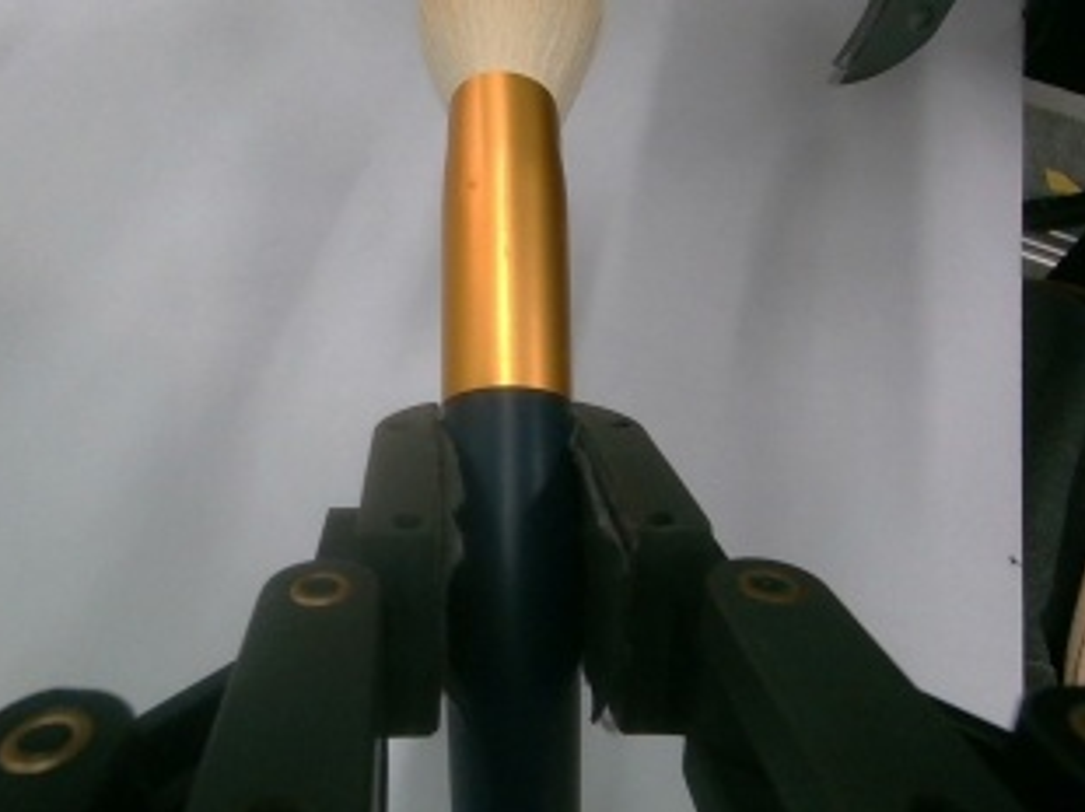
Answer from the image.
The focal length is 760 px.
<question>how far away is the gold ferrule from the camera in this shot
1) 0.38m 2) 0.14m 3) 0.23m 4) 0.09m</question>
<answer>4</answer>
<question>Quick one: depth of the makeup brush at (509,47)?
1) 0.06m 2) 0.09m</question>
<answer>2</answer>
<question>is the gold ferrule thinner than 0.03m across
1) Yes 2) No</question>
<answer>1</answer>
